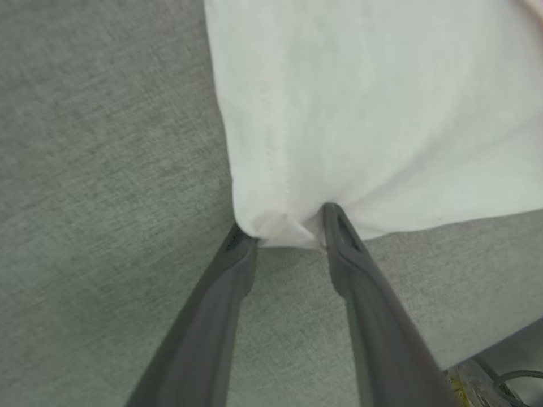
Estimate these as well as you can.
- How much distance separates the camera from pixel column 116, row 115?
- I'd say 7.6 cm.
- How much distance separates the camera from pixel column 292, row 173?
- I'd say 9.2 cm.
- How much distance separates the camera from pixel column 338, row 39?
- I'd say 7.5 cm.
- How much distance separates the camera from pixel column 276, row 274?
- I'd say 10.4 cm.
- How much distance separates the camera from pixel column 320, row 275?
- I'd say 10.7 cm.
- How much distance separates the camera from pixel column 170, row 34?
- I'd say 7.1 cm.
